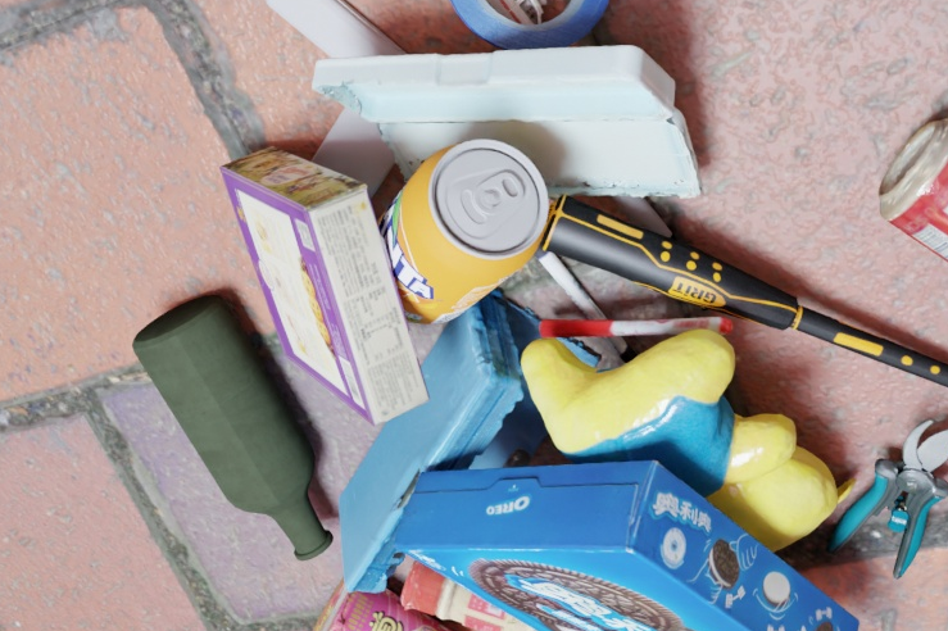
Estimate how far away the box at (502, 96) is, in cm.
66.8
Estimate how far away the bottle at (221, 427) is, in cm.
85.2
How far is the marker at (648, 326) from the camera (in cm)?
71.6
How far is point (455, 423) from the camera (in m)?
0.77
